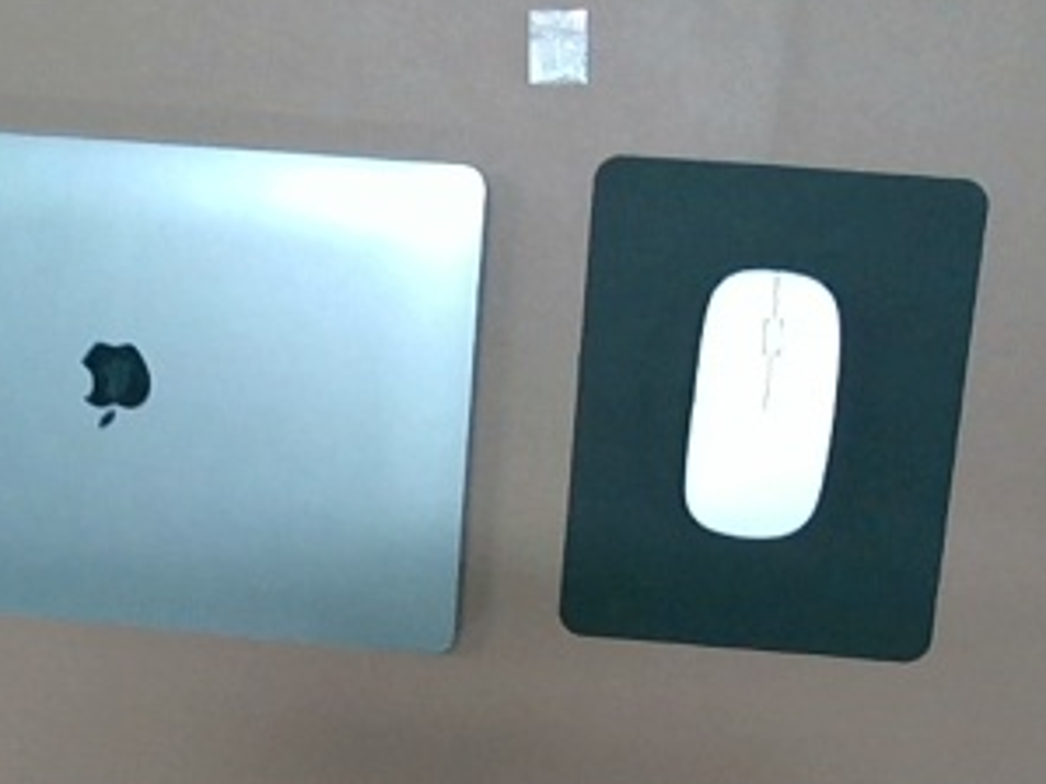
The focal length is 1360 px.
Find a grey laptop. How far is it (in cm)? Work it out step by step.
Location: (141, 383)
Opposite edges: (105, 617), (138, 145)
Size in pixels = √((138 - 105)² + (617 - 145)²) = 473 px
Physical size ≈ 20.7 cm
Depth = focal length · physical size / size in pixels = 1360 · 20.7 / 473 = 59.5 cm
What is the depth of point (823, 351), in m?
0.574
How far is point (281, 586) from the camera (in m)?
0.601
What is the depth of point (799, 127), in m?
0.559
